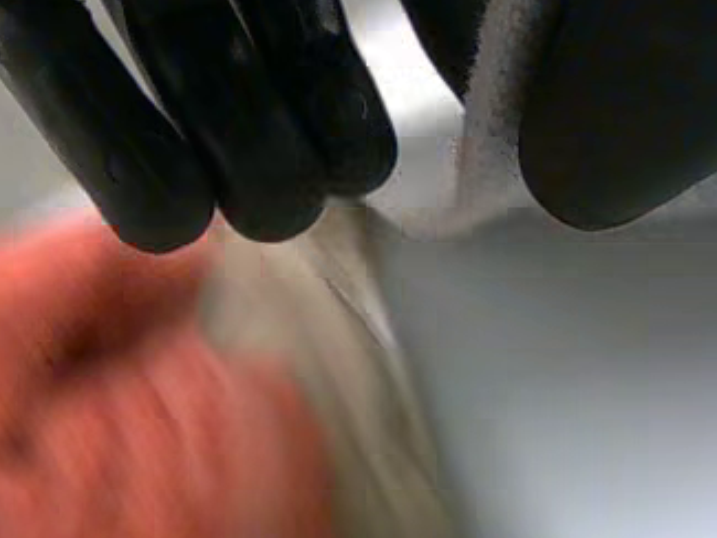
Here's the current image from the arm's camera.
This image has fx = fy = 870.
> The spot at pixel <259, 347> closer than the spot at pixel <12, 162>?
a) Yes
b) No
a) Yes
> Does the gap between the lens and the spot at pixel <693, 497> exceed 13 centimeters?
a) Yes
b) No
a) Yes
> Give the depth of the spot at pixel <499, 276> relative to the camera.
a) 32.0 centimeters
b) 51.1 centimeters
a) 32.0 centimeters
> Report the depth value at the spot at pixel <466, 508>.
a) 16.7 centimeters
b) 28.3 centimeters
b) 28.3 centimeters
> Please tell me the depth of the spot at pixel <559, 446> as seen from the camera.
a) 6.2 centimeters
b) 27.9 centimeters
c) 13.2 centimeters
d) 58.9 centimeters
b) 27.9 centimeters
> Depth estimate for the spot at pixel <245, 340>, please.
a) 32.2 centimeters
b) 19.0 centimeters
a) 32.2 centimeters
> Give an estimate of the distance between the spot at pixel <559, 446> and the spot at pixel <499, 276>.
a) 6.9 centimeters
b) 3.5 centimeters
a) 6.9 centimeters
